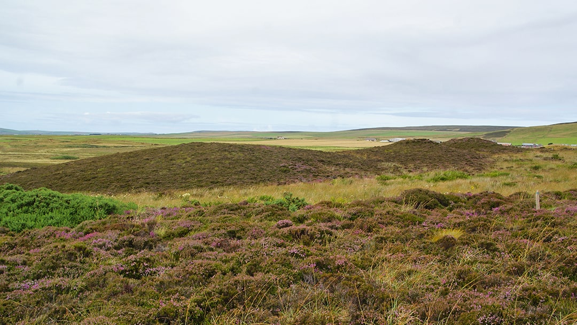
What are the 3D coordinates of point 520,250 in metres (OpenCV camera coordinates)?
(4.09, 1.56, 5.80)

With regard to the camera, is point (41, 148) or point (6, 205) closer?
point (6, 205)

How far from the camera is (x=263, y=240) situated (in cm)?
637

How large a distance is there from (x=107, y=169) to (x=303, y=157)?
47.7 ft

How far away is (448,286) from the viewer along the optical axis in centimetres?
463

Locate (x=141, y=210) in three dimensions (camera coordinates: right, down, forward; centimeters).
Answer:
(-427, 140, 955)

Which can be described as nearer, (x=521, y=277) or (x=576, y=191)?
(x=521, y=277)

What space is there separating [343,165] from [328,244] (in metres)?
20.6

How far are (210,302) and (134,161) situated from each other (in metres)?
23.1

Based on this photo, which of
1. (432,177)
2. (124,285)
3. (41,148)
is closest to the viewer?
(124,285)

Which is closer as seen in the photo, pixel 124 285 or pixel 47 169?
pixel 124 285

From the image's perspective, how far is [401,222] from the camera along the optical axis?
25.7 feet

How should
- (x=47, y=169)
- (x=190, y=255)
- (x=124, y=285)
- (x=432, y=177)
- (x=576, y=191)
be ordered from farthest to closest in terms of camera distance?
(x=47, y=169), (x=432, y=177), (x=576, y=191), (x=190, y=255), (x=124, y=285)

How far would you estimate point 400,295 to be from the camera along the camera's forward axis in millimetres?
4383

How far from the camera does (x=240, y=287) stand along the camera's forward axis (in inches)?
177

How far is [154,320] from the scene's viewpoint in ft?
12.6

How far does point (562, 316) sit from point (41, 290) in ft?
21.7

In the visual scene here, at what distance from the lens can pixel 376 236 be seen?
22.0 feet

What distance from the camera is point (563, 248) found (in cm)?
583

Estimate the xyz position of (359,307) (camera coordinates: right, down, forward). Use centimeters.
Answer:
(90, 182, 414)

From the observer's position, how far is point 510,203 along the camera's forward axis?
9648 millimetres

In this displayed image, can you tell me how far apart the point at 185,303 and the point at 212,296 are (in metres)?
0.36

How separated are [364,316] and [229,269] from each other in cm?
216
